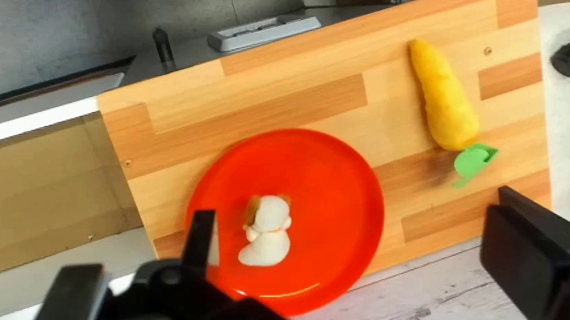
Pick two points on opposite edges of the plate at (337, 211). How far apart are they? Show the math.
Actual span ≈ 17.1 cm
Edges: (198, 183), (375, 252)
Span in the image = sqrt((375 - 198)^2 + (252 - 183)^2) = 190 px
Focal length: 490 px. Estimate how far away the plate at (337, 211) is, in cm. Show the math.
Depth = focal length * actual span / span in the image = 490 * 17.1 / 190 = 44.1 cm
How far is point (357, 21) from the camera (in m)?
0.416
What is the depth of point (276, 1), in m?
0.943
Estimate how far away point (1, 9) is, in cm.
87.2
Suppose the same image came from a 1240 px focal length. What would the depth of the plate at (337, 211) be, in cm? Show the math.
Depth = focal length * actual span / span in the image = 1240 * 17.1 / 190 = 111.6 cm
